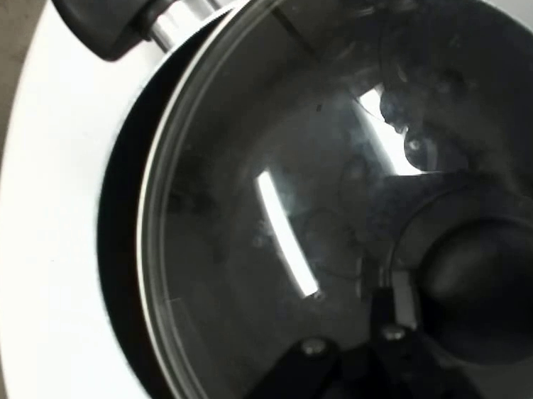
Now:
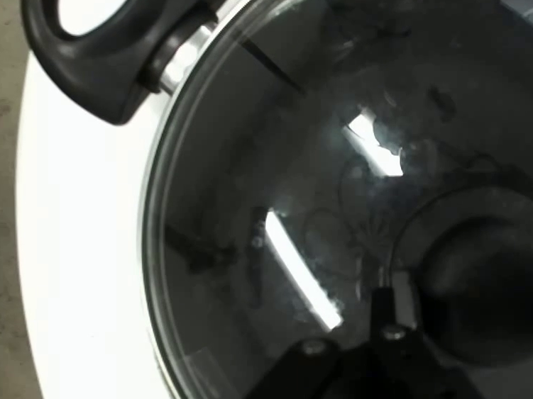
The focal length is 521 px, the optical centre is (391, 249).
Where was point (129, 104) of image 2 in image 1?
[121, 44]
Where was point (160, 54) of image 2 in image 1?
[155, 6]
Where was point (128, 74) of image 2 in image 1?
[124, 17]
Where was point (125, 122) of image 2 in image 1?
[115, 59]
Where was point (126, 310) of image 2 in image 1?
[90, 243]
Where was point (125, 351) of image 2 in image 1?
[81, 281]
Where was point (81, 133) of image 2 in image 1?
[83, 74]
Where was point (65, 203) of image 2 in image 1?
[54, 134]
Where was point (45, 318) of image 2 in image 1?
[14, 236]
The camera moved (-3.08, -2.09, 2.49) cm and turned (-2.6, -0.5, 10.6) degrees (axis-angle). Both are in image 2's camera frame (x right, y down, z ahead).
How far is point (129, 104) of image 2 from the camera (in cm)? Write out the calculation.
Match in image 1: (121, 44)
Lens distortion: small
Corrected for the turn = (121, 44) rotated by (2.6, 0.5, -10.6) degrees = (87, 71)
Shift in x = 87 - 129 = -42 px
Pixels from centre = 87 - 391 = -304 px
Depth = (focal length × move right - pixels from centre × move ahead) / shift = (521 × (-3.08) - (-304) × 2.49) / (-42) = (-1604.68 - (-756.96)) / (-42) = -847.72 / (-42) = 20.2 cm
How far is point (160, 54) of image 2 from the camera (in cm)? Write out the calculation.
Match in image 1: (155, 6)
Lens distortion: small
Corrected for the turn = (155, 6) rotated by (2.6, 0.5, -10.6) degrees = (112, 26)
Shift in x = 112 - 160 = -48 px
Pixels from centre = 112 - 391 = -279 px
Depth = (focal length × move right - pixels from centre × move ahead) / shift = (521 × (-3.08) - (-279) × 2.49) / (-48) = (-1604.68 - (-694.71)) / (-48) = -909.97 / (-48) = 19.0 cm
